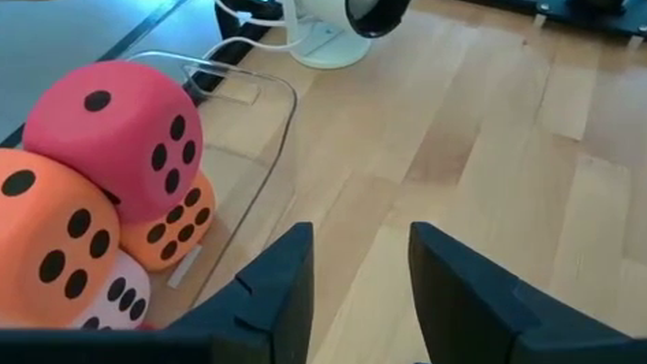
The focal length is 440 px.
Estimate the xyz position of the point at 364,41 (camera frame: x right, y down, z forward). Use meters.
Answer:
(0.050, -0.171, 0.534)

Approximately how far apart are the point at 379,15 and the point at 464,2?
0.198m

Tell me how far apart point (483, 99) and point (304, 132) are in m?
0.199

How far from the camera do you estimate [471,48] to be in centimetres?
53.2

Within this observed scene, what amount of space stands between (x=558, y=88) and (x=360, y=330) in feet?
1.142

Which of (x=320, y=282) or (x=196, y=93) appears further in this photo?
(x=196, y=93)

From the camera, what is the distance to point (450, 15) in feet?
1.873

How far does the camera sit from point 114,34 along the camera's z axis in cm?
198.7

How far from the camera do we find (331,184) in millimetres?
425

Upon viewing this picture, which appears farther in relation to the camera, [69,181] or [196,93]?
[196,93]

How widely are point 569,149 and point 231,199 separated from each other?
13.13 inches

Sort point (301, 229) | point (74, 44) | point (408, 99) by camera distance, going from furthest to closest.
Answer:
point (74, 44)
point (408, 99)
point (301, 229)

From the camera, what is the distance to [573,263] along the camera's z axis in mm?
370

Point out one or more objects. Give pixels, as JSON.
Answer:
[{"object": "clear tray", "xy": [264, 119]}]

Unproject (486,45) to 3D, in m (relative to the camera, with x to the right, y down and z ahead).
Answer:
(0.197, -0.165, 0.533)

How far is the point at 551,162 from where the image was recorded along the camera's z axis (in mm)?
430

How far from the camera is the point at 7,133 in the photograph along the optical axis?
1638 millimetres

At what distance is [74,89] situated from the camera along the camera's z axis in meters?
0.256
